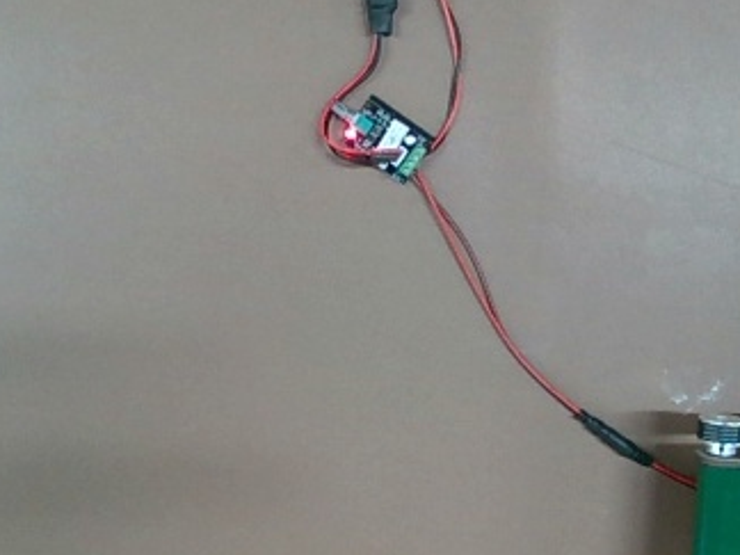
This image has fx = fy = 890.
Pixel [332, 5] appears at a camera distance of 563 millimetres.
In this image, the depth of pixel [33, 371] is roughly 577 millimetres.
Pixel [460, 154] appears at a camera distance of 570 millimetres.
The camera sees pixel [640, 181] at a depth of 571 millimetres.
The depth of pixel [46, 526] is 584 millimetres.
